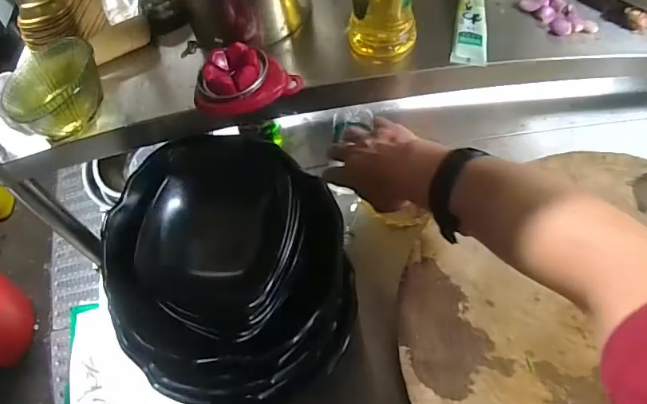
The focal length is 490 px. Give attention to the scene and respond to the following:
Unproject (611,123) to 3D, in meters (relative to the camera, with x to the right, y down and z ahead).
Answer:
(0.525, -0.155, 0.787)

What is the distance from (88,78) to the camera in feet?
1.535

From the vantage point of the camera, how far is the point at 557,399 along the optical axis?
16.69 inches

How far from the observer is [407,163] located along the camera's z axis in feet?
1.494

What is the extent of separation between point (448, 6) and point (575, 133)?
0.396 metres

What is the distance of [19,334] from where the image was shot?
1442 millimetres

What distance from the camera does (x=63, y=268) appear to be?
1.702m

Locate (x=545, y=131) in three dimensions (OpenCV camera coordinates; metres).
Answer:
(0.381, -0.128, 0.784)

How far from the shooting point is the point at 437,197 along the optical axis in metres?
0.408

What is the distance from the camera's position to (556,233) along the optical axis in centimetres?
28.2

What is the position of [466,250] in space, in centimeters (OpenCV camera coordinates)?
(15.6, 5.2, 51.7)

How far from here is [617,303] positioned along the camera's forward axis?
23.3 centimetres

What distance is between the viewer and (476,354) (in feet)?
1.503
